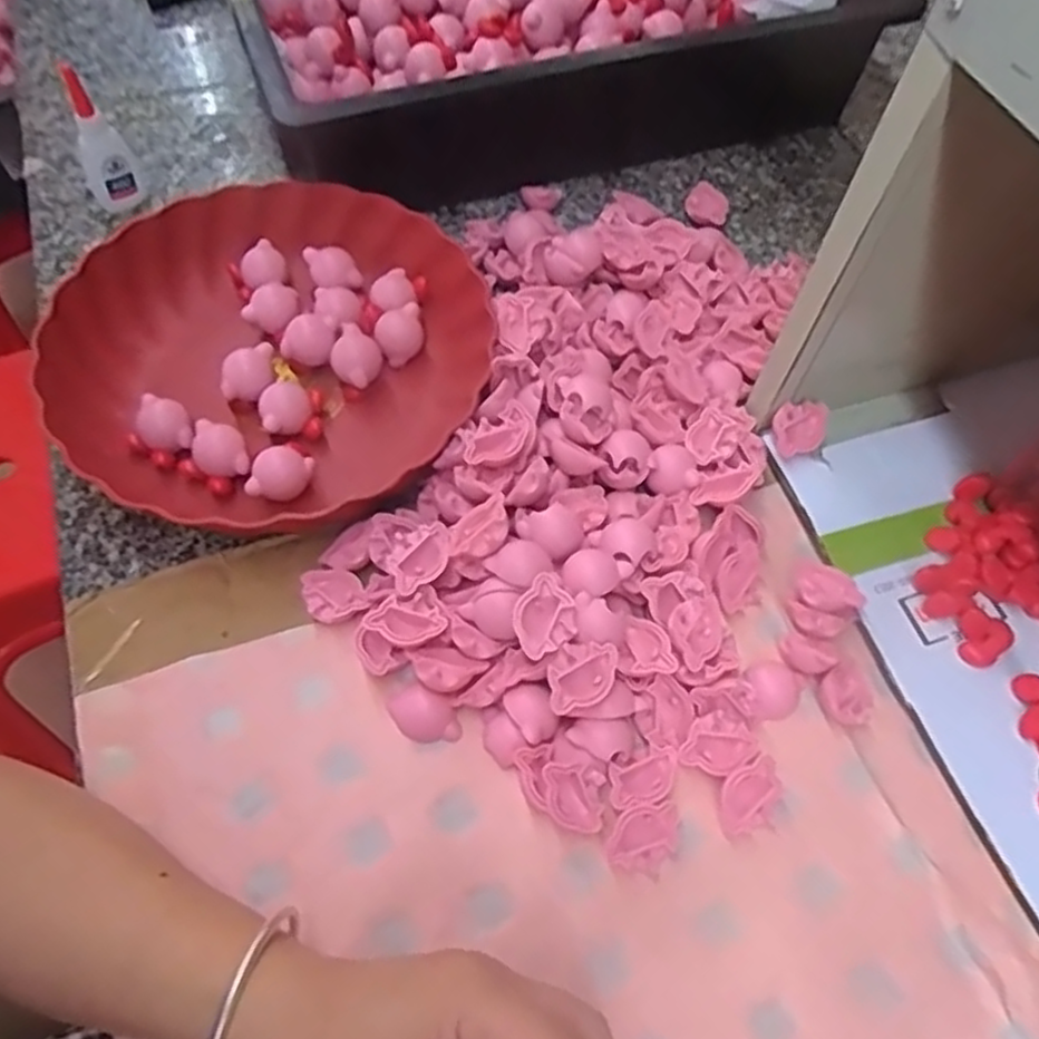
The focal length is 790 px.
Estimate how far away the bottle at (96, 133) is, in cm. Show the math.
Opposite edges: (64, 61), (118, 213)
Physical span ≈ 10.2 cm
Span in pixels = √((118 − 64)² + (213 − 61)²) = 161 px
Depth = focal length × physical span / span in pixels = 790 × 10.2 / 161 = 50.0 cm
